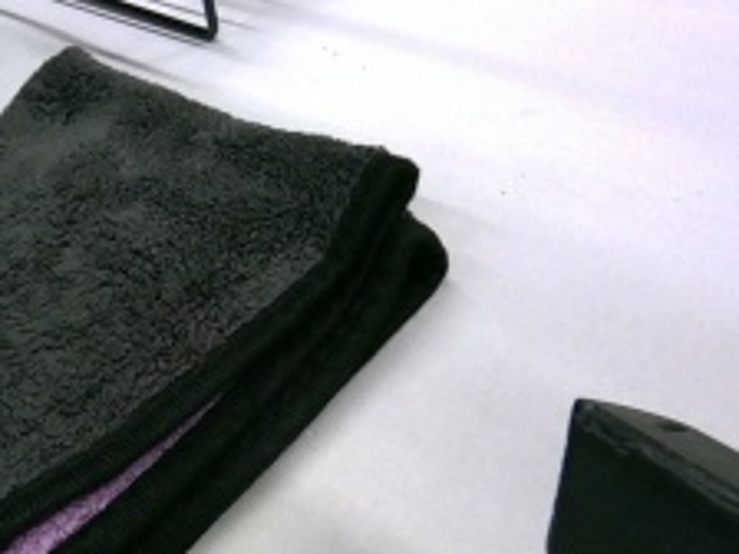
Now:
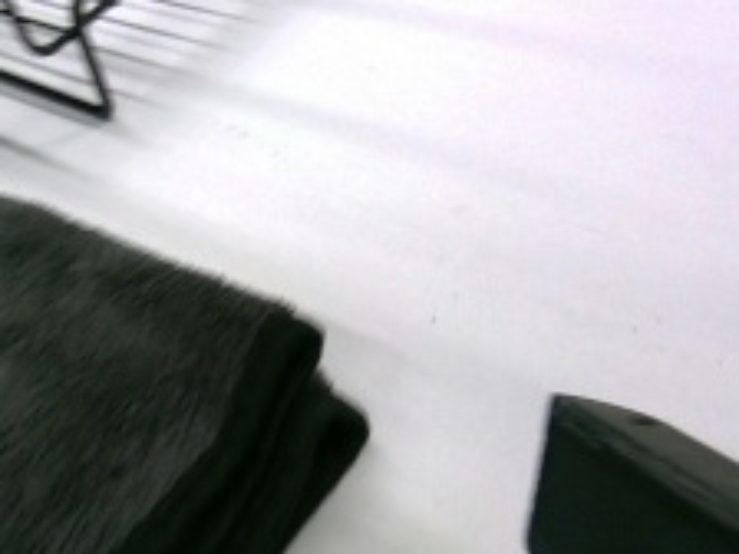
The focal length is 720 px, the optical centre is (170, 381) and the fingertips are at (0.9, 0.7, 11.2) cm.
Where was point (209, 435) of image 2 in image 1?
[318, 252]
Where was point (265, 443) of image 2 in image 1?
[365, 262]
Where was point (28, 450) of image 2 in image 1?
[166, 261]
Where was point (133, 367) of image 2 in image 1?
[254, 204]
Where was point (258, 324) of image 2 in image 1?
[366, 163]
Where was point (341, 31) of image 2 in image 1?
out of view
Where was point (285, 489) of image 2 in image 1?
[382, 295]
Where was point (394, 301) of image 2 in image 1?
[468, 178]
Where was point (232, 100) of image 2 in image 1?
[324, 26]
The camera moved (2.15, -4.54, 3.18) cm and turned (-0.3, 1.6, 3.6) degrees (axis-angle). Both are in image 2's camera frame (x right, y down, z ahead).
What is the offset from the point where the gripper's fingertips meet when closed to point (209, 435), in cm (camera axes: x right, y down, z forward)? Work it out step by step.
Match in image 1: (318, 252)
Lens distortion: small
With the camera's turn undone = (318, 252) rotated by (0.3, -1.6, -3.6) degrees = (289, 240)
Disparity in y = 240 - 435 = -195 px
Pixels from centre = 240 - 381 = -141 px
Depth = (focal length * move down - pixels from centre * move ahead) / disparity = (720 * (-4.54) - (-141) * 3.18) / (-195) = (-3268.8 - (-448.38)) / (-195) = -2820.42 / (-195) = 14.5 cm
Right of the camera = (x - centre x) * depth / focal length = (209 - 170) * 14.5 / 720 = 0.8 cm
Down from the camera = (y - centre y) * depth / focal length = (435 - 381) * 14.5 / 720 = 1.1 cm
From the fingertips = (right, down, depth) - fingertips = (0.8, 1.1, 14.5) - (0.9, 0.7, 11.2) = (-0.1, 0.4, 3.3) cm
Is that point where the fingertips would close? no
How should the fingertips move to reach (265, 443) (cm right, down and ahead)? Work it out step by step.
Match in image 1: (365, 262)
Lens distortion: small
With the camera's turn undone = (365, 262) rotated by (0.3, -1.6, -3.6) degrees = (336, 248)
Disparity in y = 248 - 443 = -195 px
Pixels from centre = 248 - 381 = -133 px
Depth = (focal length * move down - pixels from centre * move ahead) / disparity = (720 * (-4.54) - (-133) * 3.18) / (-195) = (-3268.8 - (-422.94)) / (-195) = -2845.86 / (-195) = 14.6 cm
Right of the camera = (x - centre x) * depth / focal length = (265 - 170) * 14.6 / 720 = 1.9 cm
Down from the camera = (y - centre y) * depth / focal length = (443 - 381) * 14.6 / 720 = 1.3 cm
From the fingertips = (right, down, depth) - fingertips = (1.9, 1.3, 14.6) - (0.9, 0.7, 11.2) = (1.0, 0.6, 3.4) cm
Is that point where the fingertips would close? no
